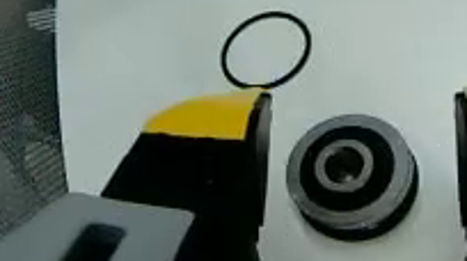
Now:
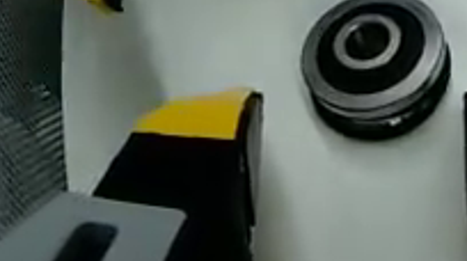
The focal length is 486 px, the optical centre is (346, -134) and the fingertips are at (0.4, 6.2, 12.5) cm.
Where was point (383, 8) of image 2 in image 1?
[357, 132]
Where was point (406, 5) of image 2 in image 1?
[377, 129]
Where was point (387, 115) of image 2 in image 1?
[364, 224]
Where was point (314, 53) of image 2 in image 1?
[298, 170]
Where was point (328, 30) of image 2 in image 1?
[309, 150]
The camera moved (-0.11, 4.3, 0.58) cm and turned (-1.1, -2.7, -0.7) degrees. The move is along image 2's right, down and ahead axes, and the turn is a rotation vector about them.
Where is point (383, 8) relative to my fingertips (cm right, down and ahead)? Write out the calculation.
Match in image 1: (357, 132)
Lens distortion: too large to triangulate
Depth by eye ~ 13.7 cm
Right of the camera = (x - centre x) * depth / focal length = (383 - 346) * 13.7 / 486 = 1.0 cm
Down from the camera = (y - centre y) * depth / focal length = (8 - (-134)) * 13.7 / 486 = 4.0 cm
Offset = (right, down, depth) - fingertips = (1.0, 4.0, 13.7) - (0.4, 6.2, 12.5) = (0.6, -2.2, 1.2) cm
Between the fingers? no
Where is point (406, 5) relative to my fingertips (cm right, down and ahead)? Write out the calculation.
Match in image 1: (377, 129)
Lens distortion: too large to triangulate
Depth by eye ~ 13.5 cm
Right of the camera = (x - centre x) * depth / focal length = (406 - 346) * 13.5 / 486 = 1.7 cm
Down from the camera = (y - centre y) * depth / focal length = (5 - (-134)) * 13.5 / 486 = 3.9 cm
Offset = (right, down, depth) - fingertips = (1.7, 3.9, 13.5) - (0.4, 6.2, 12.5) = (1.3, -2.3, 1.0) cm
Between the fingers? no
